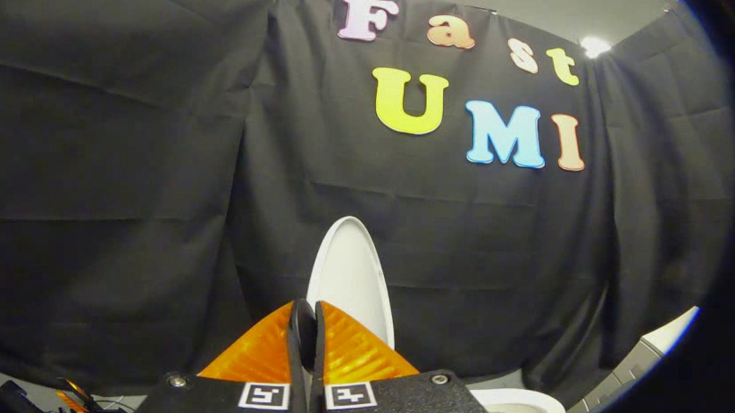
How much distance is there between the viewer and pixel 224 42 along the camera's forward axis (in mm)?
770

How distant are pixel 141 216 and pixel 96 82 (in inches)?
15.76

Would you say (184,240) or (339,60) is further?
(339,60)

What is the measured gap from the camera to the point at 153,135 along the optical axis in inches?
22.74

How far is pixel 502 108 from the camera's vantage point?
113.3 cm

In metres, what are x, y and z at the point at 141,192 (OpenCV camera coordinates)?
(-0.549, -0.030, 0.563)

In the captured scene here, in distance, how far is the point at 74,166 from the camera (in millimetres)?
373

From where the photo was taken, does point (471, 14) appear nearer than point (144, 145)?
No

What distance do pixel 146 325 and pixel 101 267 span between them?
23.7 cm

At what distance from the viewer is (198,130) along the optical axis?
0.732 metres

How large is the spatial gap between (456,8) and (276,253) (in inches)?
64.13

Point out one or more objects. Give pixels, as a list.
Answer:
- white toilet lid [351,278]

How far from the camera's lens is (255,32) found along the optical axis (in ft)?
3.008

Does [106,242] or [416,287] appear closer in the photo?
[106,242]

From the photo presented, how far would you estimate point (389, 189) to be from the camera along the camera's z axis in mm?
1049

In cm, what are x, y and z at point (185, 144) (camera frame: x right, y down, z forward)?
(-50.7, -19.5, 69.0)

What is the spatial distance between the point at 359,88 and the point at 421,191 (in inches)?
20.31

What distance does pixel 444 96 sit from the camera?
1113mm
